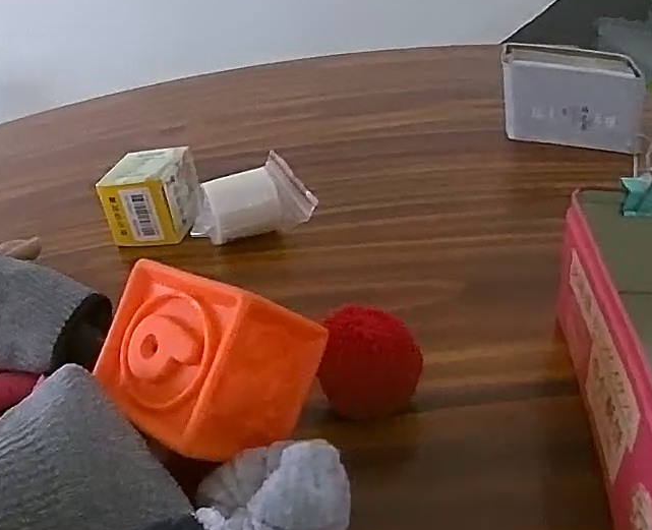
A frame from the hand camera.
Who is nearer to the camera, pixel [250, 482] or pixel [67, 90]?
Pixel [250, 482].

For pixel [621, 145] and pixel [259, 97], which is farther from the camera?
Pixel [259, 97].

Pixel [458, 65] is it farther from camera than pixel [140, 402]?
Yes.

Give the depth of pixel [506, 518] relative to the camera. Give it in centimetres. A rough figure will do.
19 cm.

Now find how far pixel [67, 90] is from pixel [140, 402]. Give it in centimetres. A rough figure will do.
202 cm.

